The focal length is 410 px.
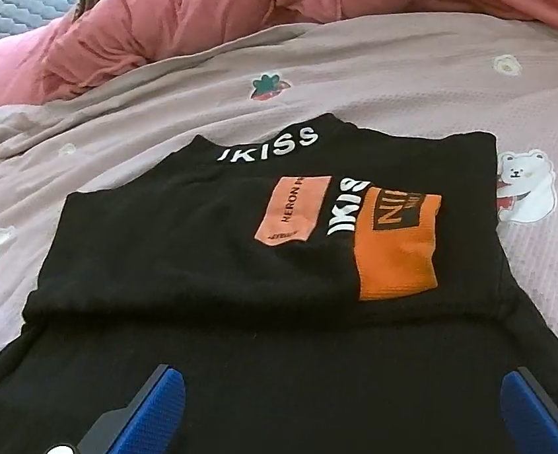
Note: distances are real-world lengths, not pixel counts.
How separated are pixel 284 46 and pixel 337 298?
407 mm

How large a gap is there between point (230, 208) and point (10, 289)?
9.92 inches

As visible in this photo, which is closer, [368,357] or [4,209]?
[368,357]

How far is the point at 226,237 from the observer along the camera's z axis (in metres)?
0.283

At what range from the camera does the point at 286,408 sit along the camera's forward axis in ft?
0.597

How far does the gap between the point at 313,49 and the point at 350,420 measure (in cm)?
45.9

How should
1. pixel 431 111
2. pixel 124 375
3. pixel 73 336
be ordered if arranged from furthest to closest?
pixel 431 111, pixel 73 336, pixel 124 375

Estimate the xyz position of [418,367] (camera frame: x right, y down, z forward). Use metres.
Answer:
(0.069, 0.070, 0.184)

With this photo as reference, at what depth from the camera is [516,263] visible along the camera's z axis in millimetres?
221

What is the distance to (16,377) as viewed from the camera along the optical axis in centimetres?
24.0

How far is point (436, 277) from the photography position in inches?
8.53

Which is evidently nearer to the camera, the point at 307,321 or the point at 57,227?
the point at 307,321

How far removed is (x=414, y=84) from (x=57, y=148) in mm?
503

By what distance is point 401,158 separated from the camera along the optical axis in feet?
1.016

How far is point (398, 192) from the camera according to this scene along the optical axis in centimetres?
26.7

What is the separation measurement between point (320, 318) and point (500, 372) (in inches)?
4.02

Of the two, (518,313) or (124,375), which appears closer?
(518,313)

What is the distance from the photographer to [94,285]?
0.270m

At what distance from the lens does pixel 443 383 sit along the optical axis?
0.569 ft

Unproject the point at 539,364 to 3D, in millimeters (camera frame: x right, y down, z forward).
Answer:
(127, 67, 161)

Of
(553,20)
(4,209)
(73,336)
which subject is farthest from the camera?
(4,209)

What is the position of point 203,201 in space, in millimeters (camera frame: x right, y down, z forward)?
(-62, -21, 328)

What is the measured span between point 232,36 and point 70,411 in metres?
0.521
